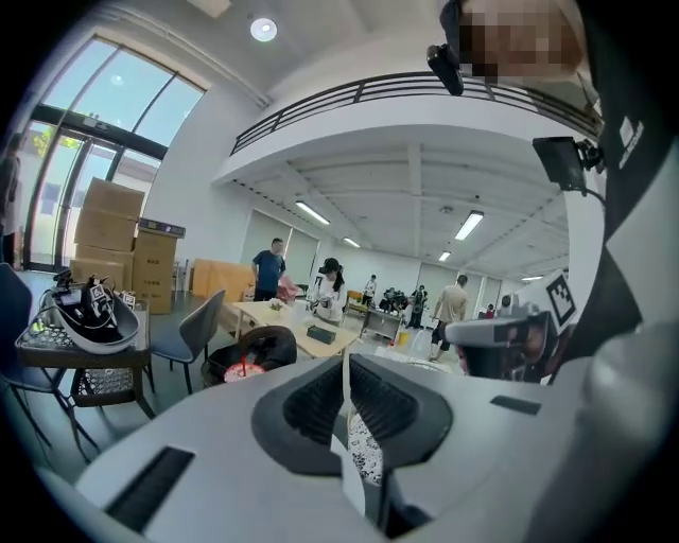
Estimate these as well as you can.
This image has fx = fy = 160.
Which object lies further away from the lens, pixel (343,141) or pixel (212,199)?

Pixel (212,199).

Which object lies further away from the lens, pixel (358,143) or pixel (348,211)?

Pixel (348,211).

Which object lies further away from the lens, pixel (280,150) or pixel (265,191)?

Pixel (265,191).

